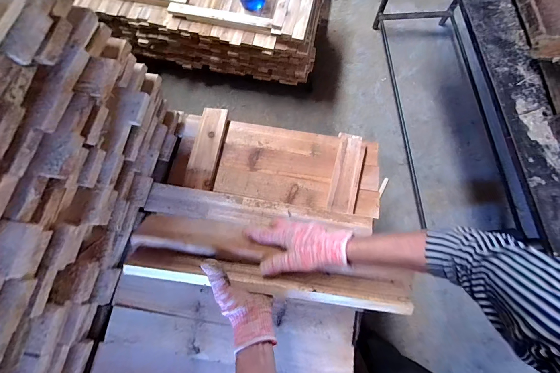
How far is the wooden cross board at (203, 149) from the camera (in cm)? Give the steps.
Edge pixels: (215, 108), (196, 189)
Actual size ≈ 20.4 cm
Size in pixels = sqrt((215 - 196)^2 + (189 - 108)^2) = 83 px
Focal length ≈ 280 px
Distance = focal length * actual size / size in pixels = 280 * 20.4 / 83 = 68.8 cm
